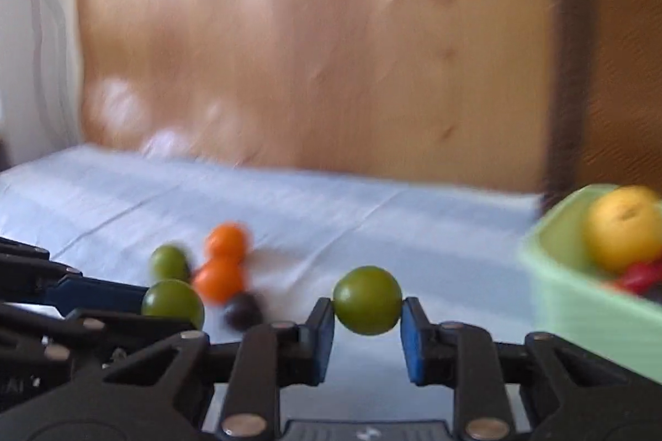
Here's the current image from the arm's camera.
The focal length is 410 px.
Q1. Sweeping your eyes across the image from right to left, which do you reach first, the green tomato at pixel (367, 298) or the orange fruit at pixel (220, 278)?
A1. the green tomato

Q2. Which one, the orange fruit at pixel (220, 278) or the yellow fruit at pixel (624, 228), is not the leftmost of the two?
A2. the yellow fruit

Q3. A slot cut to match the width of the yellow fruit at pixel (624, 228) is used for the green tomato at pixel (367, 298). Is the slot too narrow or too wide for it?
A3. too wide

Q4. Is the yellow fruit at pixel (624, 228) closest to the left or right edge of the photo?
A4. right

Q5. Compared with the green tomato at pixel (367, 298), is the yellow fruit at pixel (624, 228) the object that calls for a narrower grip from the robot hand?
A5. no

